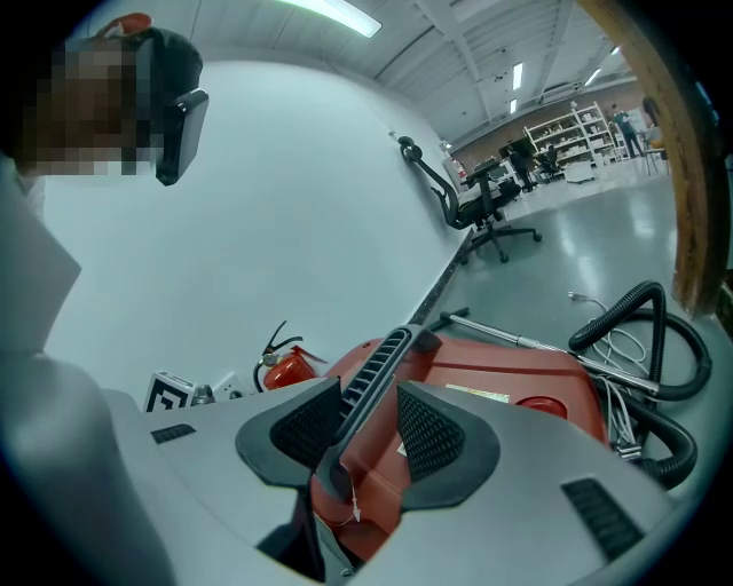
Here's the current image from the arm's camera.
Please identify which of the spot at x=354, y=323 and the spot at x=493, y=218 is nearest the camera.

the spot at x=354, y=323

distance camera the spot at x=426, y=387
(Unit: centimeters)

8.7cm

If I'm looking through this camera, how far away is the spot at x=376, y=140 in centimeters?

101.0cm

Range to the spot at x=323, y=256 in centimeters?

64.3cm

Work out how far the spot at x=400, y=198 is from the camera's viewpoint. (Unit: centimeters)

103.5cm

